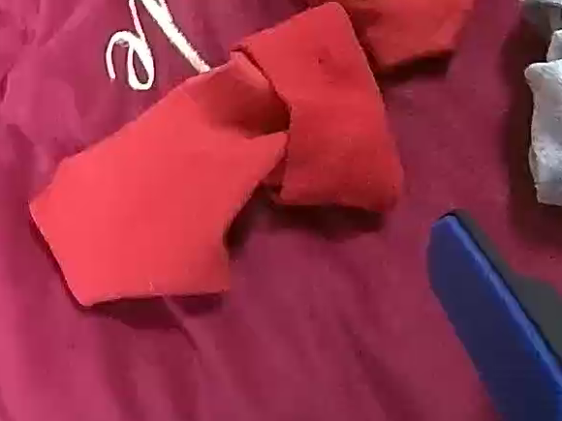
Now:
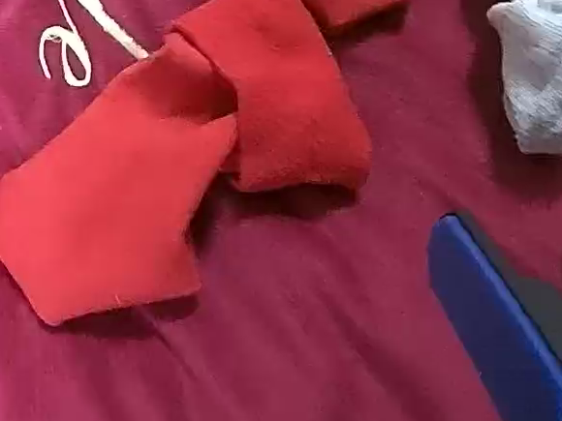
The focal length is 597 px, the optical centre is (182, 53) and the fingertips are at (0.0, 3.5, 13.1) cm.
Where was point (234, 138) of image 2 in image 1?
[280, 154]
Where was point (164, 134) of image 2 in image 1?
[215, 142]
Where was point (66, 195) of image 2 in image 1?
[115, 186]
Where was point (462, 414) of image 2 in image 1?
out of view
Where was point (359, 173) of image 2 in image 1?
[389, 200]
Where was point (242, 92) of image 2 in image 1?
[294, 113]
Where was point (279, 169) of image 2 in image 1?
[317, 188]
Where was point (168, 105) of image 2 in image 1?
[222, 117]
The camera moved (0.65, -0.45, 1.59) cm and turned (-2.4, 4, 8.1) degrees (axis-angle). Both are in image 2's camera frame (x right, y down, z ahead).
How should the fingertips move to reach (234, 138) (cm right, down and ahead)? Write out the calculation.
Match in image 1: (280, 154)
Lens distortion: small
With the camera's turn undone = (280, 154) rotated by (2.4, -4, -8.1) degrees = (249, 116)
Shift in y = 116 - 138 = -22 px
Pixels from centre = 116 - 53 = 63 px
Depth = (focal length · move down - pixels from centre · move ahead) / shift = (597 · (-0.45) - 63 · 1.59) / (-22) = (-268.65 - 100.17) / (-22) = -368.82 / (-22) = 16.8 cm
Right of the camera = (x - centre x) · depth / focal length = (234 - 182) · 16.8 / 597 = 1.5 cm
Down from the camera = (y - centre y) · depth / focal length = (138 - 53) · 16.8 / 597 = 2.4 cm
From the fingertips = (right, down, depth) - fingertips = (1.5, 2.4, 16.8) - (0.0, 3.5, 13.1) = (1.5, -1.1, 3.7) cm
Between the fingers? no
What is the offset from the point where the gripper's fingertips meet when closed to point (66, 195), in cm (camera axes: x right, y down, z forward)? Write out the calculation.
Match in image 1: (115, 186)
Lens distortion: too large to triangulate
Depth ≈ 17.4 cm
Right of the camera ≈ -3.5 cm
Down from the camera ≈ 4.3 cm
From the fingertips = (right, down, depth) - fingertips = (-3.5, 4.3, 17.4) - (0.0, 3.5, 13.1) = (-3.5, 0.8, 4.3) cm
Between the fingers? no
